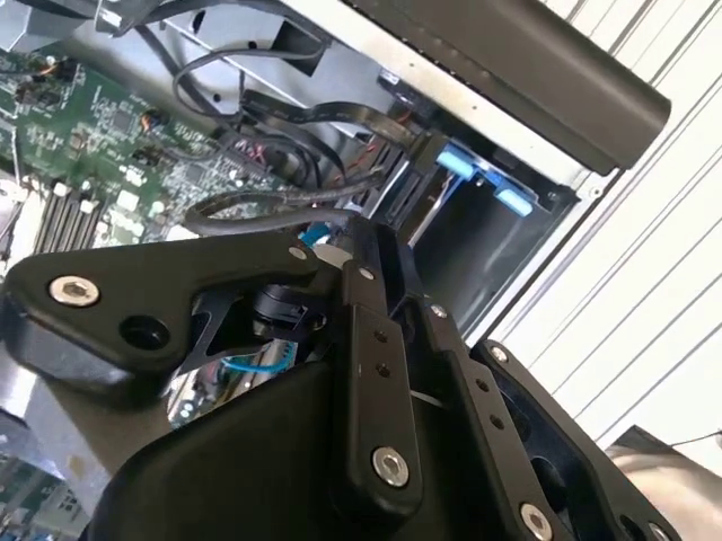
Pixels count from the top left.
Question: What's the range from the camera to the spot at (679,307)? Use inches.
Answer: 15.2 inches

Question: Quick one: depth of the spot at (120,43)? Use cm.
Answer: 30.8 centimeters

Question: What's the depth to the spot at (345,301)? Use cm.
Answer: 10.8 centimeters

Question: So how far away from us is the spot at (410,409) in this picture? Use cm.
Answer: 7.8 centimeters

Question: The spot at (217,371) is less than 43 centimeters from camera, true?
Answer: yes

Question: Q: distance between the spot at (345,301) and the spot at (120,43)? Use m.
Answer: 0.306 meters

